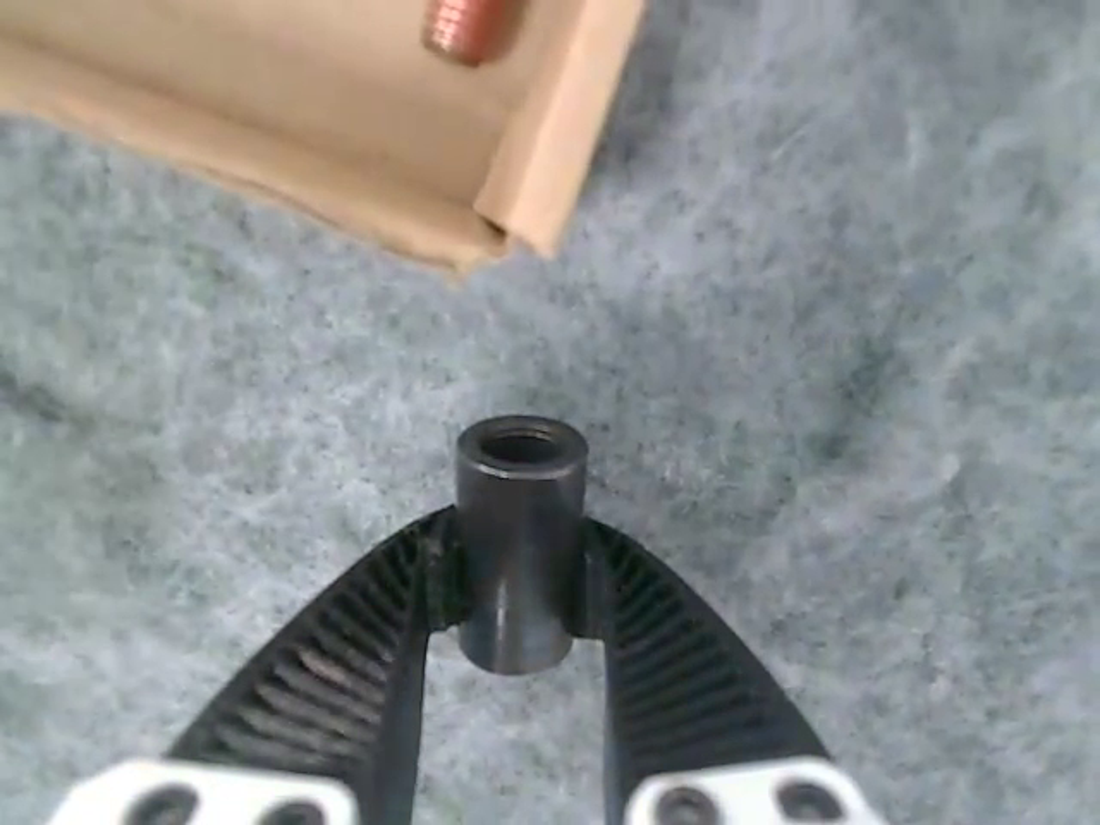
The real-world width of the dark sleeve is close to 1.7 cm.
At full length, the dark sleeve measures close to 3.8 cm.
